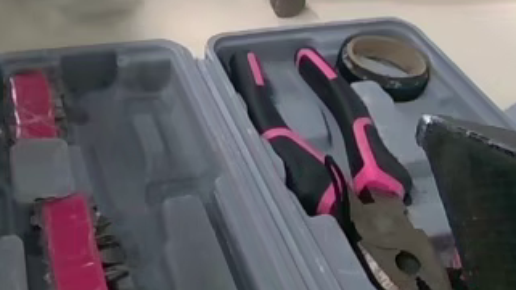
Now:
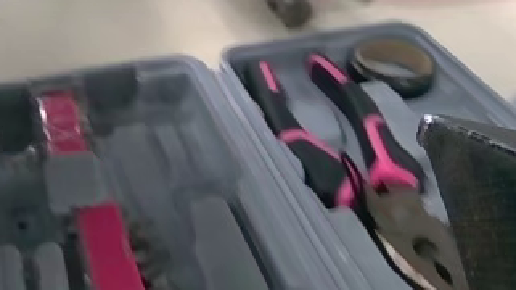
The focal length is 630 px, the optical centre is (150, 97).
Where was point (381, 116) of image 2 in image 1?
[370, 118]
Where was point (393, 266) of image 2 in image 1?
[372, 280]
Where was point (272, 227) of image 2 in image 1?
[248, 231]
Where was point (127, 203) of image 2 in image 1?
[97, 196]
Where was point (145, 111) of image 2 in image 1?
[123, 98]
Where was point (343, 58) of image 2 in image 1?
[333, 54]
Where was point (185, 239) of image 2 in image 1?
[156, 238]
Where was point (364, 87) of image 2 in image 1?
[353, 86]
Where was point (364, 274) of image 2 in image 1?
[341, 287]
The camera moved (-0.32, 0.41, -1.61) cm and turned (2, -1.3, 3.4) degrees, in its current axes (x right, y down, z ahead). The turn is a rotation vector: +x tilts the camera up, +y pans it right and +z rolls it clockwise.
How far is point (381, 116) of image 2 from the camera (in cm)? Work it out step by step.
Match in image 1: (370, 118)
Lens distortion: small
With the camera's turn undone = (370, 118) rotated by (-2, 1.3, -3.4) degrees = (388, 127)
Shift in y = 127 − 116 = 11 px
Pixels from centre = 127 − 97 = 30 px
Depth = (focal length × move down − pixels from centre × move ahead) / shift = (630 × 0.41 − 30 × (-1.61)) / 11 = (258.3 − (-48.3)) / 11 = 306.6 / 11 = 27.9 cm
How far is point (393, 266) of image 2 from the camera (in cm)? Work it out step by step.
Match in image 1: (372, 280)
Lens distortion: small
With the camera's turn undone = (372, 280) rotated by (-2, 1.3, -3.4) degrees = (402, 292)
Shift in y = 292 − 266 = 26 px
Pixels from centre = 292 − 97 = 195 px
Depth = (focal length × move down − pixels from centre × move ahead) / shift = (630 × 0.41 − 195 × (-1.61)) / 26 = (258.3 − (-313.95)) / 26 = 572.25 / 26 = 22.0 cm
